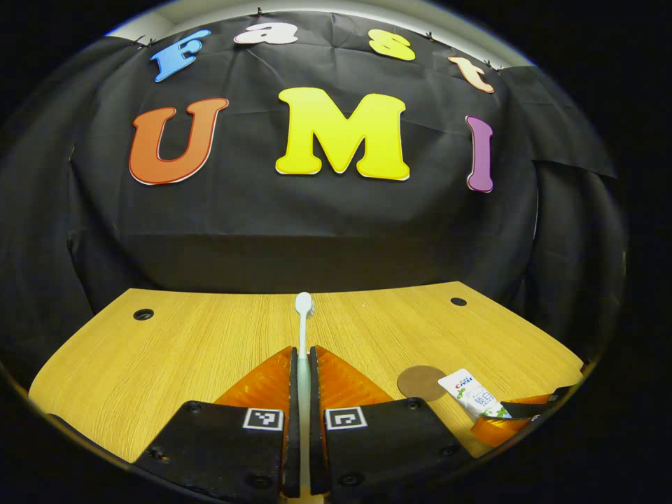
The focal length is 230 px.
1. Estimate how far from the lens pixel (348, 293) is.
Approximately 56.6 centimetres.
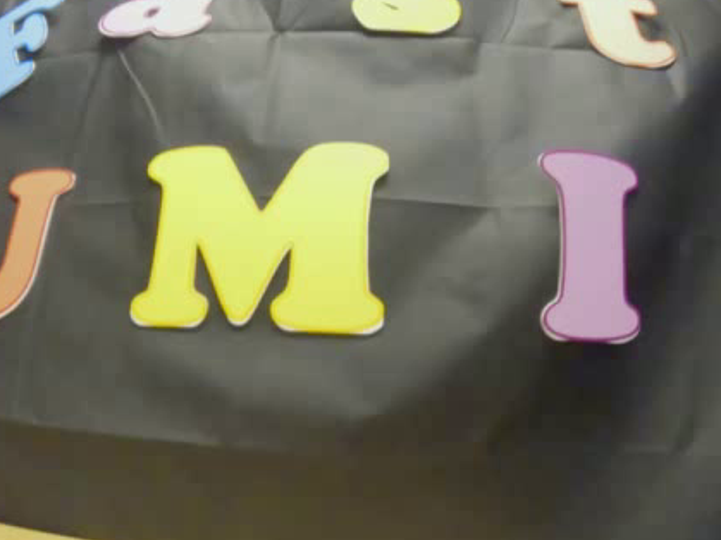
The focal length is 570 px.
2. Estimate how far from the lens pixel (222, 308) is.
Approximately 74.0 centimetres.
